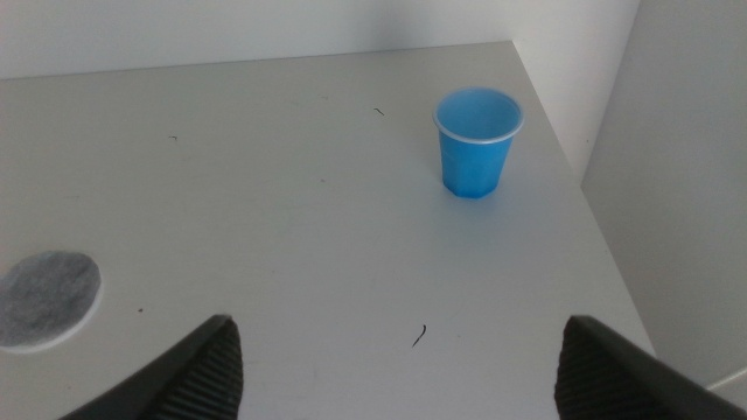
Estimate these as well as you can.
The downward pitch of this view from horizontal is 48°.
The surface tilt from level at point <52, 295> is 1°.
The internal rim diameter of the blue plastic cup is 6.1 cm.
